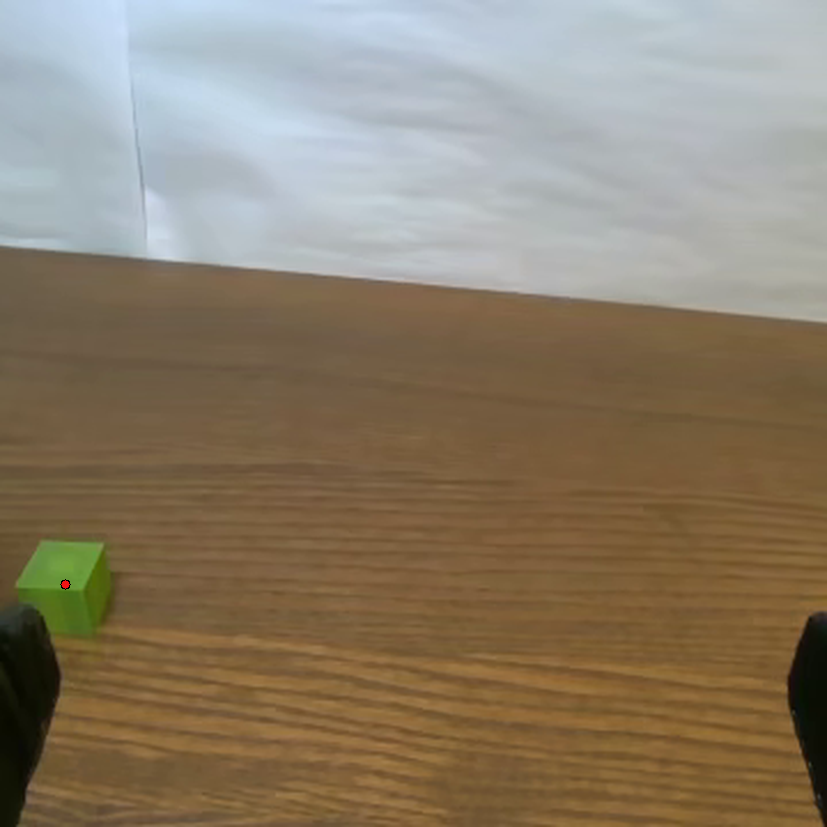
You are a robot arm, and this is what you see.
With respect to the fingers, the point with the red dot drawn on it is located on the left.
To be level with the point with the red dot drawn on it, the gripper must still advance 15.5 cm.
